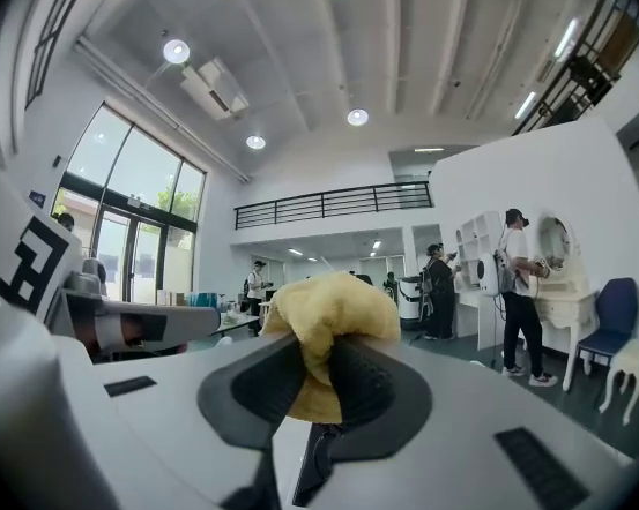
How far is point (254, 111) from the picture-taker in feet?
12.95

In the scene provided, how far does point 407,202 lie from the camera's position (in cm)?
423.9

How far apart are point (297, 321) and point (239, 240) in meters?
5.83

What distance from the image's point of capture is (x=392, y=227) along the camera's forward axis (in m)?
4.17

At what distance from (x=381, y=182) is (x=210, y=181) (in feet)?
16.54

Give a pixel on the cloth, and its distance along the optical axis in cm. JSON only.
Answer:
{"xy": [327, 313], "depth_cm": 9.5}

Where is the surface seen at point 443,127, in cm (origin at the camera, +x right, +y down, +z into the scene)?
(390.2, -396.4, 399.9)

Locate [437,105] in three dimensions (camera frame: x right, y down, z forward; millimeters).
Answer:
(3554, -4442, 3589)

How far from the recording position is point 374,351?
0.240ft

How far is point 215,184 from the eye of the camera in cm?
469.6

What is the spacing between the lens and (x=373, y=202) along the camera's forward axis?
4.49m

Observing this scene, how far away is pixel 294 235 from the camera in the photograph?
4839 mm

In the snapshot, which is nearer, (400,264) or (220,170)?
(220,170)

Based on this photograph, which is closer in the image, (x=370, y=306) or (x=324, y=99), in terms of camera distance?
(x=370, y=306)

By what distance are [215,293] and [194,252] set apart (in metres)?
1.61

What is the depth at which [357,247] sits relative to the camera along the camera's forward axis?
5.98m

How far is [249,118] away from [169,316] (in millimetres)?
6102
